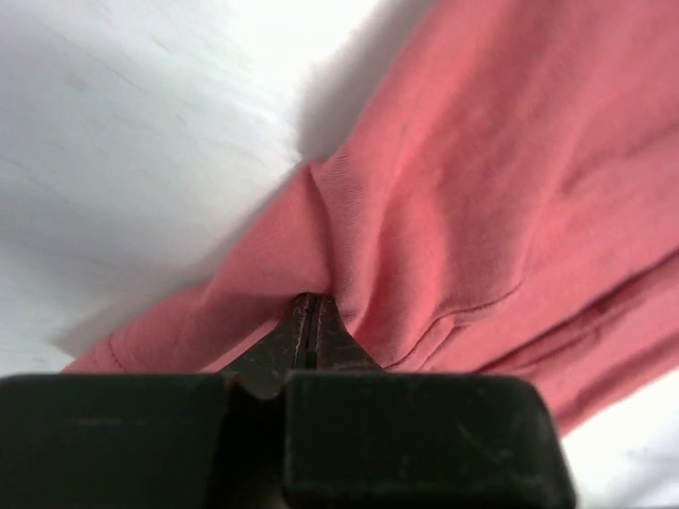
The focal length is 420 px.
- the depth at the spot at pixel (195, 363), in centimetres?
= 14
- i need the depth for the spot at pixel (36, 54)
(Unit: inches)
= 3
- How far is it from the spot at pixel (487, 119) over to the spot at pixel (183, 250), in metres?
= 0.10
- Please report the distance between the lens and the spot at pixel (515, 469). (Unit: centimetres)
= 3
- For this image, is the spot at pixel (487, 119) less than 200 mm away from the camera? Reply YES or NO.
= YES
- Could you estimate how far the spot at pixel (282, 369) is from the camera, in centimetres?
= 8
